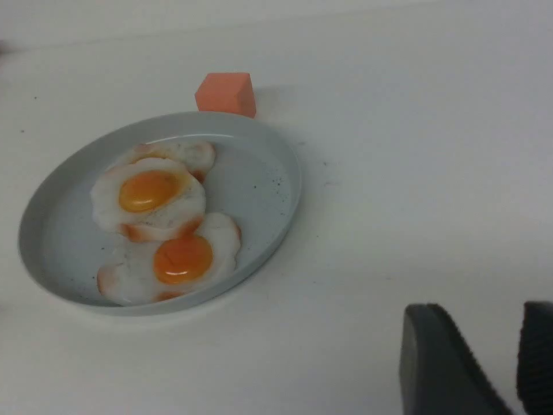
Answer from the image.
> how far between point [545, 73] and the egg plate seen at [262, 173]
231 millimetres.
> Depth to point [545, 73], please.
402 millimetres.
> How far is the egg plate seen at [262, 173] from where the picture was taken?
362 millimetres.
> Is the camera more than 200 millimetres away from point [132, 256]? Reply YES or NO.
YES.
> Which is further off, point [383, 29] or point [290, 298]?
Point [383, 29].
> How far is point [374, 249] away from point [200, 323]?
107 millimetres.
> Tell me the distance from the viewpoint to point [374, 249].
302 millimetres.
> Which has the larger depth value, point [200, 323] or point [477, 54]?
Point [477, 54].
